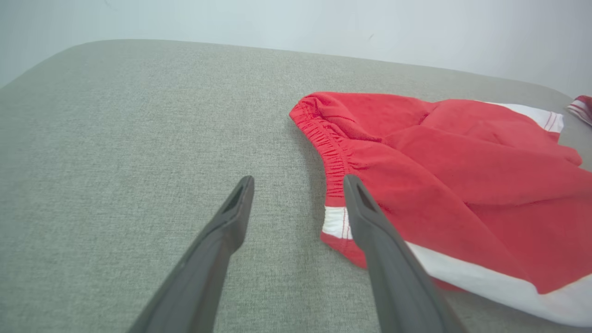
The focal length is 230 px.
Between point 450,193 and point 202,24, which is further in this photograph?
point 202,24

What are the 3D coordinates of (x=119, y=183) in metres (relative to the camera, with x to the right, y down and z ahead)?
(-0.132, 0.006, 0.163)

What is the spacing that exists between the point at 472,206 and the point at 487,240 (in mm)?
27

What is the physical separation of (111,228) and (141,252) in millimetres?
29

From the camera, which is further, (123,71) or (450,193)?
(123,71)

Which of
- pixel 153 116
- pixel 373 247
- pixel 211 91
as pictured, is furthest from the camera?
pixel 211 91

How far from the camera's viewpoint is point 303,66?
0.320 meters

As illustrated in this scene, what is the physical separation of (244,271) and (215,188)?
66mm

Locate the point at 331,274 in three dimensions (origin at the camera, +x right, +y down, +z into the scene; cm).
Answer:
(2.4, 6.5, 14.7)

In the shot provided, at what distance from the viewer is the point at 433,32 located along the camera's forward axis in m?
0.534

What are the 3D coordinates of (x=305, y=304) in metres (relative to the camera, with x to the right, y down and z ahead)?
(0.006, 0.080, 0.136)

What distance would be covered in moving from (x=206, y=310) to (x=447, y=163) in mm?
171

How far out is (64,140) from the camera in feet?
0.602

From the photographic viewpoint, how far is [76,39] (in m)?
0.472

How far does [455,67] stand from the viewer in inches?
23.66

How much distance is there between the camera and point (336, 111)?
0.609 ft

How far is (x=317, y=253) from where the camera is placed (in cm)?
15.3

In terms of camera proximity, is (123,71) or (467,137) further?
(123,71)

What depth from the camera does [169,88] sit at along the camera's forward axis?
0.242 meters

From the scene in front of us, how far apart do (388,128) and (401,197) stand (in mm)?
90

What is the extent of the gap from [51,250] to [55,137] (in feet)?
0.368

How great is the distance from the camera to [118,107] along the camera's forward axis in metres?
0.216

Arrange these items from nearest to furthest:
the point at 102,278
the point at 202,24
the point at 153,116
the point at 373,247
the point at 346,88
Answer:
the point at 373,247 < the point at 102,278 < the point at 153,116 < the point at 346,88 < the point at 202,24
